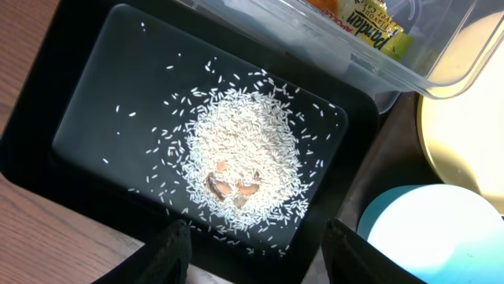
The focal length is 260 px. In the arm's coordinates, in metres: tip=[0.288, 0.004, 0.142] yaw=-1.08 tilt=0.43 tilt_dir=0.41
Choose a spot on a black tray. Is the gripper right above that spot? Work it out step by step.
Black tray: pixel (35, 169)
Where the gripper would land: (246, 173)
Gap right in the picture ~ -0.190 m
Gap up in the picture ~ 0.004 m
Picture right, in the arm's axes = (cos(yaw), sin(yaw)) = (cos(-1.08), sin(-1.08)) = (0.471, -0.882)
Picture up, in the arm's axes = (-sin(yaw), cos(yaw)) = (0.882, 0.471)
Move = gap right * picture right + gap up * picture up = -0.190 * (0.471, -0.882) + 0.004 * (0.882, 0.471) = (-0.086, 0.169) m
Target = tip + move = (0.288, 0.004) + (-0.086, 0.169) = (0.202, 0.173) m
Distance to move = sqrt((-0.086)**2 + 0.169**2) = 0.190 m
Lined up (within 0.02 m)? 0.190 >= 0.02, so no
